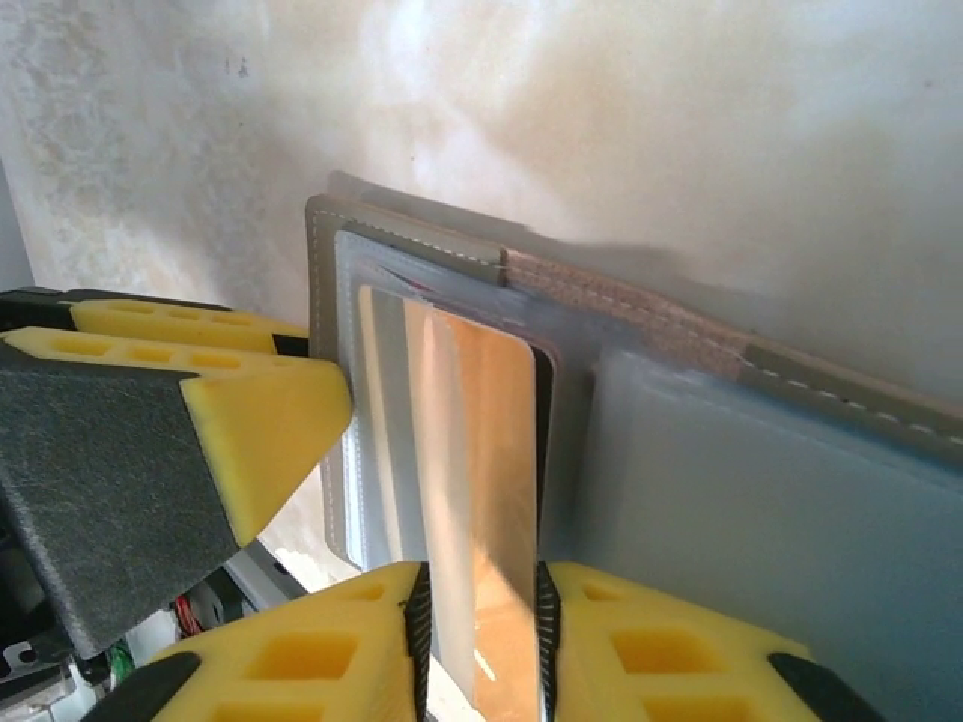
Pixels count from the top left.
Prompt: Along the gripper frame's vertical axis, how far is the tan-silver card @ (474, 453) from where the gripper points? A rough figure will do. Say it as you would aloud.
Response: up: one centimetre

